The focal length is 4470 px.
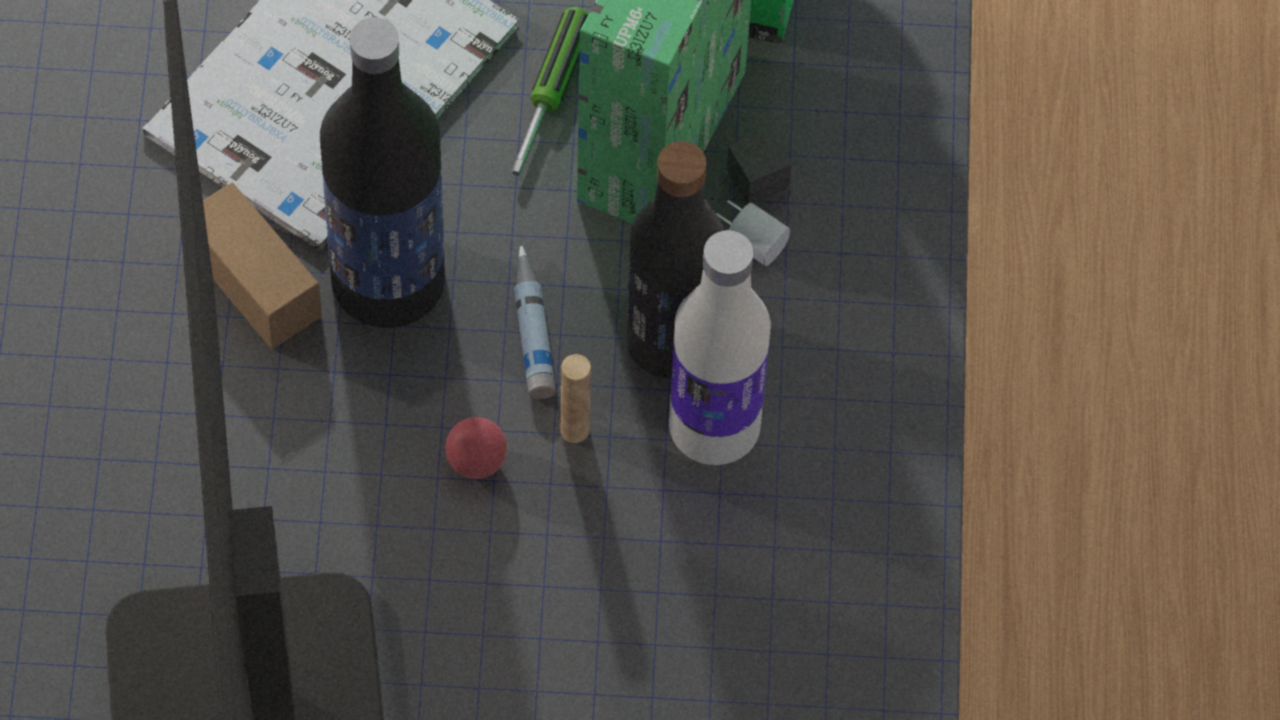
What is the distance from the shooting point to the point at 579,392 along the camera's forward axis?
2.857 m

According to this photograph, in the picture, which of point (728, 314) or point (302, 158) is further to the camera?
point (302, 158)

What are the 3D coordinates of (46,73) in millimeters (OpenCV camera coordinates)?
(-405, -195, 3043)

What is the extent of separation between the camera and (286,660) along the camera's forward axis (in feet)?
8.672

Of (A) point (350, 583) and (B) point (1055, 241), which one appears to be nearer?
(A) point (350, 583)

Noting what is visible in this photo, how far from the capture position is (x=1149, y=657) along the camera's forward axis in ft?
11.986

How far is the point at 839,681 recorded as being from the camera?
284.5 cm

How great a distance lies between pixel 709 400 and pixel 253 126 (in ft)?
1.309

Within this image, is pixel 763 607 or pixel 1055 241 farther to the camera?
pixel 1055 241

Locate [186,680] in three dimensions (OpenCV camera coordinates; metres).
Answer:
(-0.287, 0.203, 2.825)

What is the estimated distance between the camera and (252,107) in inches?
119.01

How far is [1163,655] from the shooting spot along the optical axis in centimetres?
365.5

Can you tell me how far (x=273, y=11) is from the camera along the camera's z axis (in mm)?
3059

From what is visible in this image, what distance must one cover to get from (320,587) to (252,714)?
9.7 centimetres

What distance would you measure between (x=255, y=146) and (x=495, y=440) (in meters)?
0.287

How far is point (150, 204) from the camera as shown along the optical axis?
118.00 inches

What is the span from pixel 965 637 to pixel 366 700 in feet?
3.103

